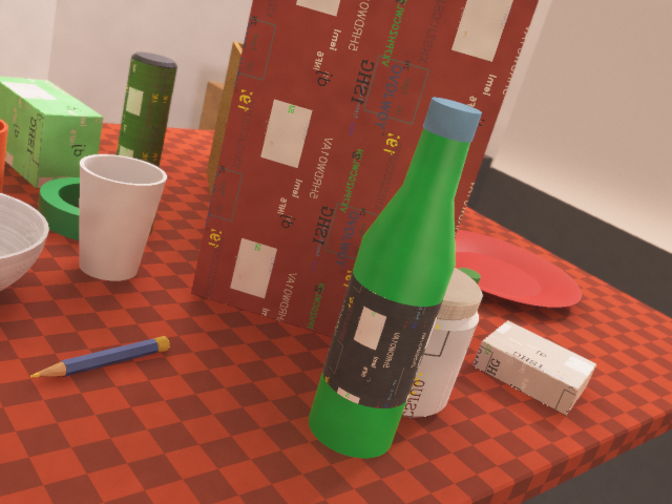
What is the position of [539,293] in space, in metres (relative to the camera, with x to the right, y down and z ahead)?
(0.236, 0.048, 0.828)

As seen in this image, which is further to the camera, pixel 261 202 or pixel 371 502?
pixel 261 202

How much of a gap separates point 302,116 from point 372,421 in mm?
236

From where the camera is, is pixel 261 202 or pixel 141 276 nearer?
pixel 261 202

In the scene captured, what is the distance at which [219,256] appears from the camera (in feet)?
1.95

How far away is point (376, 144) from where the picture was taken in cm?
54.5

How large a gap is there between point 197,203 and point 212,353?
0.32m

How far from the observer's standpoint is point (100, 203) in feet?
1.84

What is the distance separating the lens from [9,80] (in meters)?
0.78

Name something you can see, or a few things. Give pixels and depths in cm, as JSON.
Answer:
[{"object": "can", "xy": [146, 107], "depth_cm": 82.8}, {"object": "pencil", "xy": [105, 357], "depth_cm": 47.9}, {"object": "cup", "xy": [116, 213], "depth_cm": 56.5}, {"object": "box", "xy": [46, 129], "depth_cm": 71.1}]

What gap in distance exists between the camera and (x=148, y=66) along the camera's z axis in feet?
2.66

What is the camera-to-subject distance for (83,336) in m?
0.51

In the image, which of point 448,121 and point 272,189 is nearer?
point 448,121

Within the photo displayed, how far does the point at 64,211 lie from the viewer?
641mm

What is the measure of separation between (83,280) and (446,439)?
0.32m

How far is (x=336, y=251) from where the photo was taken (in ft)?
1.90

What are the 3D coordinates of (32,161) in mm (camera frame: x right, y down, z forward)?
(-312, -93, 731)

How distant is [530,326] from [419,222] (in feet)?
1.23
